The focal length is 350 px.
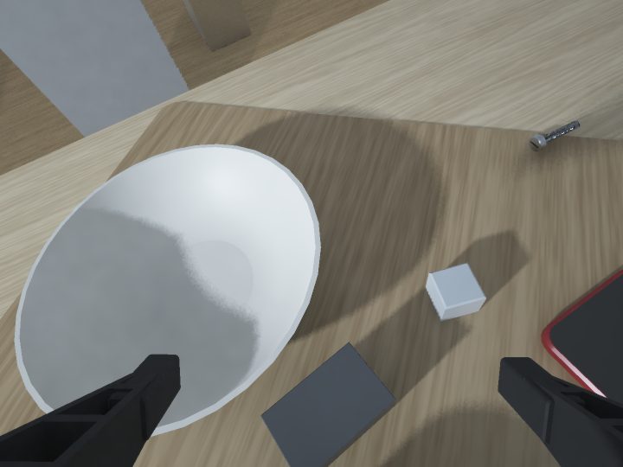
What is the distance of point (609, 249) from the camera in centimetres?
21.2

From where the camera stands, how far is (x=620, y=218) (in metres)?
0.221

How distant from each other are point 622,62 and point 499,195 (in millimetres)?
178

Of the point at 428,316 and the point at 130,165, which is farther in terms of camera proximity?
the point at 130,165

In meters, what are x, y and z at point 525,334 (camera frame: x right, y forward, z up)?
(0.119, 0.196, -0.056)

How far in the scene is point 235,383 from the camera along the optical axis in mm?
176

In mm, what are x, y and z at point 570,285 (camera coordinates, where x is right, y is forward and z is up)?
(151, 205, -30)

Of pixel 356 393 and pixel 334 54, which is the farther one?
pixel 334 54

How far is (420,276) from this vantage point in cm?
22.4

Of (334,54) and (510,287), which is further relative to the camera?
(334,54)

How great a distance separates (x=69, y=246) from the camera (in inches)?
9.41

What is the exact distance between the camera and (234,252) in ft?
0.836

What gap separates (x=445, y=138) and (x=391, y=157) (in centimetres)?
4.5

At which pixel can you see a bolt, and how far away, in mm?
[542,141], 249 mm

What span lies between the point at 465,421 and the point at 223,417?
0.131 m

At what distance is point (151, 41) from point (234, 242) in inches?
54.31

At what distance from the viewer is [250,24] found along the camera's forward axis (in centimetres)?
224.0

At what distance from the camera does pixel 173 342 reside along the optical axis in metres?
0.227

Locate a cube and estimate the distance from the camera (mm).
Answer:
(454, 291), 192 mm

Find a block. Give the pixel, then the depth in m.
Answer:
(328,410), 0.168 m

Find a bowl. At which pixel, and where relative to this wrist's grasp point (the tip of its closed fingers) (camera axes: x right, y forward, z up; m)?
(171,279), offset (-0.109, 0.140, 0.012)
